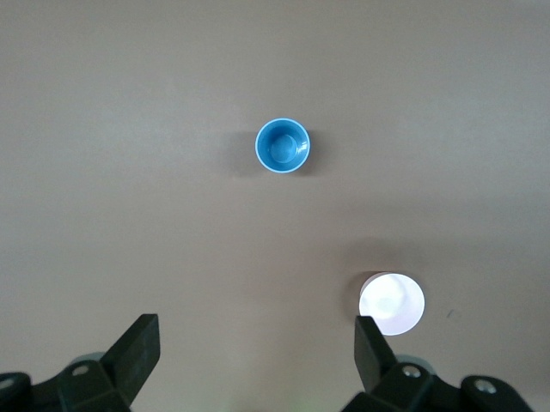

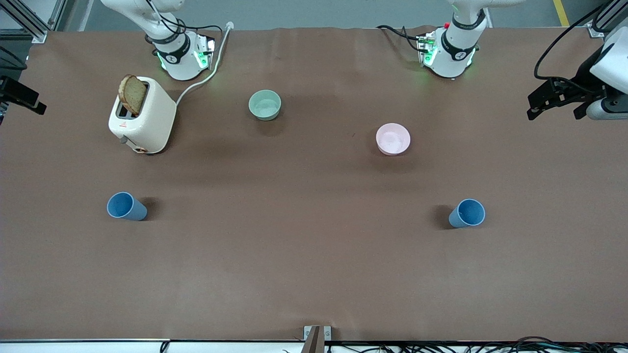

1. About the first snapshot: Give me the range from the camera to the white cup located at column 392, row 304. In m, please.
0.644 m.
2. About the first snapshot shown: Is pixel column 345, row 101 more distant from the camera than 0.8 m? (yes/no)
No.
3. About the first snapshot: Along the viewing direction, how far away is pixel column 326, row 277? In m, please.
0.643 m.
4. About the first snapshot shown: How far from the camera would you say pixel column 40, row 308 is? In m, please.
0.659 m.
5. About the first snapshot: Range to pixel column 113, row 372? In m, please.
0.113 m.
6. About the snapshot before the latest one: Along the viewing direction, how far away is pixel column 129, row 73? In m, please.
0.595 m.
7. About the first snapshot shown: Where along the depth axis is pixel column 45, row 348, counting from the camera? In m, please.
0.670 m.
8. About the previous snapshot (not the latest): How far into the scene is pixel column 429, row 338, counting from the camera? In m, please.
0.657 m.
